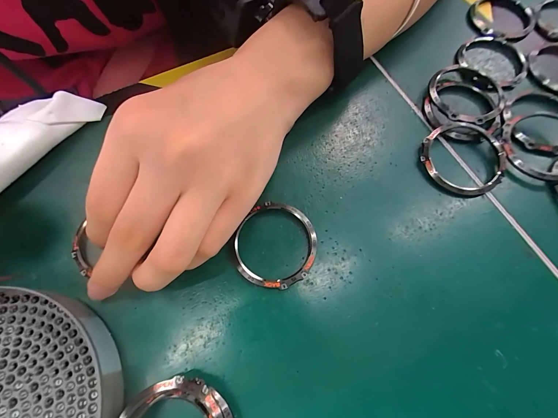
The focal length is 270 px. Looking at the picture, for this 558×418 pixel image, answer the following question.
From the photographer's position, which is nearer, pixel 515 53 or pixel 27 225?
pixel 27 225

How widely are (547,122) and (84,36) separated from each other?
339 mm

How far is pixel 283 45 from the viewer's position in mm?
150

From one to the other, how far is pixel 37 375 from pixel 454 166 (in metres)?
0.246

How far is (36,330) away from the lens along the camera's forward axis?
5.23 inches

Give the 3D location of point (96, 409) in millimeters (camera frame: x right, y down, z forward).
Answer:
(-80, 89, 121)

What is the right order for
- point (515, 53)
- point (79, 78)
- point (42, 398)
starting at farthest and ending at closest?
point (79, 78), point (515, 53), point (42, 398)

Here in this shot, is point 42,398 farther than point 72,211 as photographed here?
No

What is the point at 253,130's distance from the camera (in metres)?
0.134

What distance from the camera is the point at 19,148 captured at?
159 millimetres

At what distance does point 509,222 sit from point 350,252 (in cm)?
9.2

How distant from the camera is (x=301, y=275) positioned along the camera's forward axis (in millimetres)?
146

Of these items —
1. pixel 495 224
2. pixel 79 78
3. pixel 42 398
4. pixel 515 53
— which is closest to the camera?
pixel 42 398

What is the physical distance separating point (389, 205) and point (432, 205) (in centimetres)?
2.4

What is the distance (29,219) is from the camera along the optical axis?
170 millimetres

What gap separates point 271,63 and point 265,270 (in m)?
0.111

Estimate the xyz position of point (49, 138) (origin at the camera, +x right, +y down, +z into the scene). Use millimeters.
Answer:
(-140, -43, 168)

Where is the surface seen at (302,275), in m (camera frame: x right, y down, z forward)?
(0.013, 0.035, 0.146)

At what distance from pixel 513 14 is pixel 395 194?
0.189 meters

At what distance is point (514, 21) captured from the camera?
21.3cm

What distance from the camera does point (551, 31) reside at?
0.690 ft

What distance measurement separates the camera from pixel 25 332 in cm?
13.2

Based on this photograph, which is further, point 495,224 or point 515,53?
point 515,53
